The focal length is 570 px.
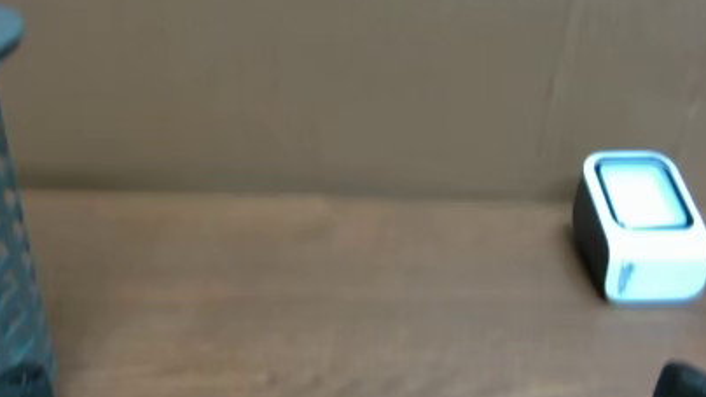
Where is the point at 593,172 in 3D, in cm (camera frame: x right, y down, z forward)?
(22.5, -2.5, 53.6)

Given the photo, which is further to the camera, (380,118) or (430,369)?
(380,118)

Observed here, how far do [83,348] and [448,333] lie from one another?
307 mm

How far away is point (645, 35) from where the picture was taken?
55.0 cm

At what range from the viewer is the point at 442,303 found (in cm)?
51.3

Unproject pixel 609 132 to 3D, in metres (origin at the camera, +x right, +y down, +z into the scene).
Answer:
(0.272, -0.071, 0.608)

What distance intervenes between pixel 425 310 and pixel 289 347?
4.89 inches

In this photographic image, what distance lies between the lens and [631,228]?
0.50m

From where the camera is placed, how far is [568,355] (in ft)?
1.51

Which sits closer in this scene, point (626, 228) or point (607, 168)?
point (626, 228)

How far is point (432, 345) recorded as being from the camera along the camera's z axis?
0.47 m

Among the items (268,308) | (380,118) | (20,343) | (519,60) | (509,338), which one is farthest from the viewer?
(380,118)

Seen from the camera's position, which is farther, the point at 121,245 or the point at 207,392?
the point at 121,245

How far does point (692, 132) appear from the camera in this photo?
23.64 inches

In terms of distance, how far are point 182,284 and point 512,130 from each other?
37.6 centimetres

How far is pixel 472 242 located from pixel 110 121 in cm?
43.1

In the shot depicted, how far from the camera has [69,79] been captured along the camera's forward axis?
0.63 metres

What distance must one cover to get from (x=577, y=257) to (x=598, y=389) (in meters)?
0.16

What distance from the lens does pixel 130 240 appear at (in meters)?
0.60

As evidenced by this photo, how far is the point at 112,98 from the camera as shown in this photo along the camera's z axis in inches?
25.02

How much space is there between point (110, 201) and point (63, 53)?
0.17m

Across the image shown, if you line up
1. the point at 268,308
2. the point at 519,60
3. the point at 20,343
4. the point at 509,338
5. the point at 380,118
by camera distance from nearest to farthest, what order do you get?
the point at 20,343
the point at 509,338
the point at 268,308
the point at 519,60
the point at 380,118

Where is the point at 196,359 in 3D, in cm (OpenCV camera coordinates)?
(-12.7, 13.1, 45.9)
